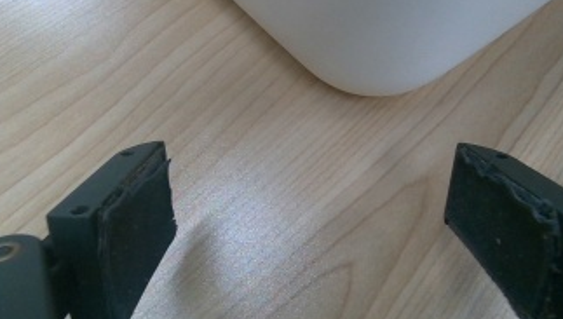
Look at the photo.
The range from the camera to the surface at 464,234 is 3.8 inches.
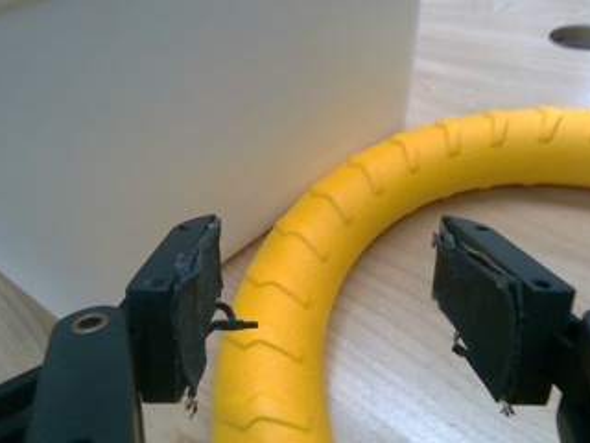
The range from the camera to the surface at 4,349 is 8.1 inches.
